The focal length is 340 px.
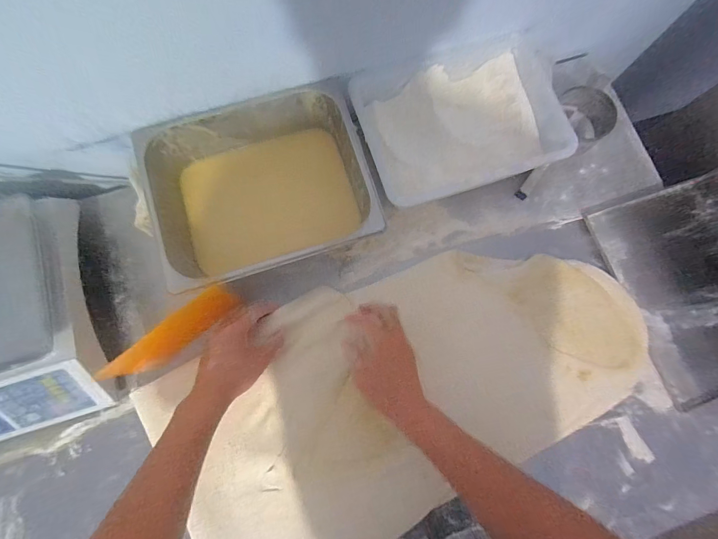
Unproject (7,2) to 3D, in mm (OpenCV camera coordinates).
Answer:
(-408, -310, 394)

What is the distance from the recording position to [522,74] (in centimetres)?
58.9

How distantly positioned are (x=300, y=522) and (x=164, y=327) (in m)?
0.341

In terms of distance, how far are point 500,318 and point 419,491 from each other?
29.4 cm

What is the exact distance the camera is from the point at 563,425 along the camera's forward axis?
532 millimetres

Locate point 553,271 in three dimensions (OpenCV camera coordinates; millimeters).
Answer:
(327, 4, 570)

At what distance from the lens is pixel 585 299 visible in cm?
56.5

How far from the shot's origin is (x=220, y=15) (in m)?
0.453

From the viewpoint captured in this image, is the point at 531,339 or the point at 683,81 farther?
the point at 683,81

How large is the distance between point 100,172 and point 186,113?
0.643 ft

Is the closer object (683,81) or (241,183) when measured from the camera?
(241,183)

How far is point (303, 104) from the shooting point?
554 millimetres

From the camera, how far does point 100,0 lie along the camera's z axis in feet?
1.376

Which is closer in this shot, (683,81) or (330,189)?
(330,189)

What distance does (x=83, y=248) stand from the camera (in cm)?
56.6

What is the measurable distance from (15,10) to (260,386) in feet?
1.830

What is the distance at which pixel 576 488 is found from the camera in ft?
1.663

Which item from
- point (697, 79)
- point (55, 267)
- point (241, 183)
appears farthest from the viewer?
point (697, 79)

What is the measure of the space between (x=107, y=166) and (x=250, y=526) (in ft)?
1.962

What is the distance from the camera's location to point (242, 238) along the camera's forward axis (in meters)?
0.594

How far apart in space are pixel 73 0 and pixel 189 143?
197mm

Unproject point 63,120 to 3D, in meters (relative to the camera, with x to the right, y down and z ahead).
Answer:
(-0.418, -0.210, 0.480)

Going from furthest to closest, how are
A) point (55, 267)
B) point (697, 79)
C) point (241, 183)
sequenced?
1. point (697, 79)
2. point (241, 183)
3. point (55, 267)
